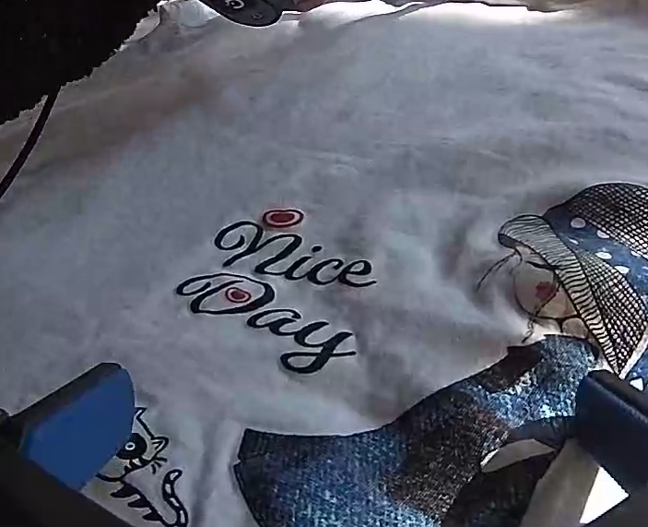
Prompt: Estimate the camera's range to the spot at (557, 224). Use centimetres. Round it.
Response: It's 19 centimetres away.

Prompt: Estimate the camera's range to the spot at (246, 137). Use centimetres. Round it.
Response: It's 29 centimetres away.

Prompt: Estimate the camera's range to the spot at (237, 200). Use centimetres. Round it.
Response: It's 25 centimetres away.

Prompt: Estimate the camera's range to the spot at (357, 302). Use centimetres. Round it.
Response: It's 19 centimetres away.

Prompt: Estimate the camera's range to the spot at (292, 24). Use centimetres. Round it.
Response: It's 41 centimetres away.

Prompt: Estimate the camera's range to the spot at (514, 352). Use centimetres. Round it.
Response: It's 16 centimetres away.

